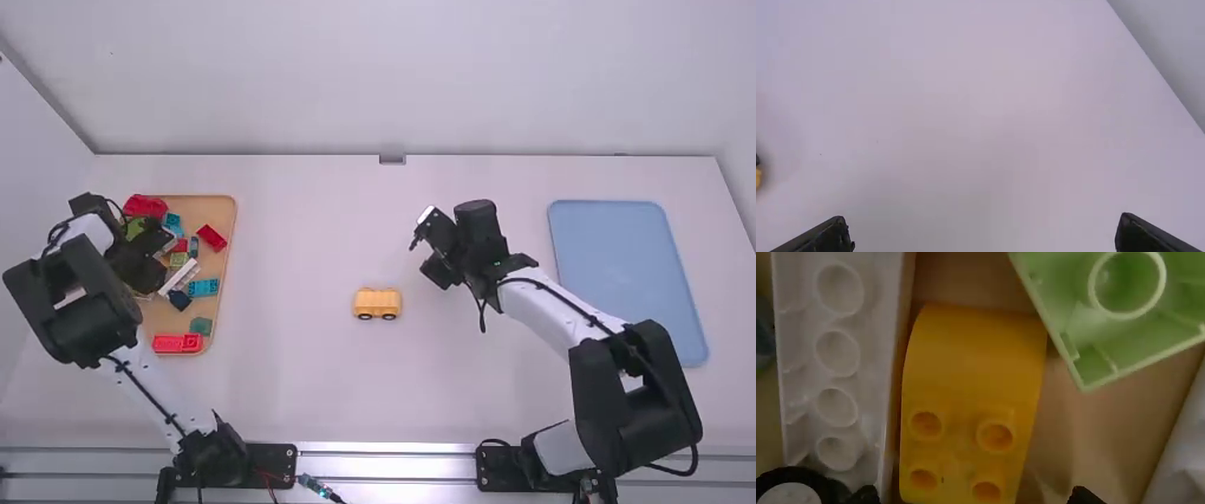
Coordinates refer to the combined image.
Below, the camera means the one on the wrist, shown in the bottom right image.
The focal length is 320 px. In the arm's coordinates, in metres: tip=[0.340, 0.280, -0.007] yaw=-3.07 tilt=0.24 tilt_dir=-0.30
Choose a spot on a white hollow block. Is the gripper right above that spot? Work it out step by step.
White hollow block: pixel (837, 346)
Going straight down, the gripper lands at: (972, 503)
Gap right in the picture ≈ -0.035 m
Gap up in the picture ≈ 0.048 m
Picture right, in the arm's axes = (cos(yaw), sin(yaw)) = (cos(-3.07), sin(-3.07)) = (-0.997, -0.072)
Picture up, in the arm's axes = (-sin(yaw), cos(yaw)) = (0.072, -0.997)
Move = gap right × picture right + gap up × picture up = -0.035 × (-0.997, -0.072) + 0.048 × (0.072, -0.997) = (0.038, -0.045) m
Goal = tip + move = (0.340, 0.280) + (0.038, -0.045) = (0.378, 0.235) m
Length of the move = √(0.038² + (-0.045)²) = 0.059 m
Lined up (within 0.02 m)? 0.059 ≥ 0.02, so no
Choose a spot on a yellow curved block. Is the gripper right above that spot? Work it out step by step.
Yellow curved block: pixel (967, 379)
Going straight down, the gripper lands at: (972, 503)
Gap right in the picture ≈ 0.001 m
Gap up in the picture ≈ 0.043 m
Picture right, in the arm's axes = (cos(yaw), sin(yaw)) = (cos(-3.07), sin(-3.07)) = (-0.997, -0.072)
Picture up, in the arm's axes = (-sin(yaw), cos(yaw)) = (0.072, -0.997)
Move = gap right × picture right + gap up × picture up = 0.001 × (-0.997, -0.072) + 0.043 × (0.072, -0.997) = (0.002, -0.043) m
Goal = tip + move = (0.340, 0.280) + (0.002, -0.043) = (0.342, 0.237) m
Length of the move = √(0.002² + (-0.043)²) = 0.043 m
Lined up (within 0.02 m)? 0.043 ≥ 0.02, so no
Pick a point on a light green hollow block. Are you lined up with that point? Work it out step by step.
Light green hollow block: pixel (1123, 280)
Going straight down, the gripper lands at: (972, 503)
Gap right in the picture ≈ 0.033 m
Gap up in the picture ≈ 0.064 m
Picture right, in the arm's axes = (cos(yaw), sin(yaw)) = (cos(-3.07), sin(-3.07)) = (-0.997, -0.072)
Picture up, in the arm's axes = (-sin(yaw), cos(yaw)) = (0.072, -0.997)
Move = gap right × picture right + gap up × picture up = 0.033 × (-0.997, -0.072) + 0.064 × (0.072, -0.997) = (-0.028, -0.066) m
Goal = tip + move = (0.340, 0.280) + (-0.028, -0.066) = (0.312, 0.214) m
Length of the move = √((-0.028)² + (-0.066)²) = 0.072 m
Lined up (within 0.02 m)? 0.072 ≥ 0.02, so no
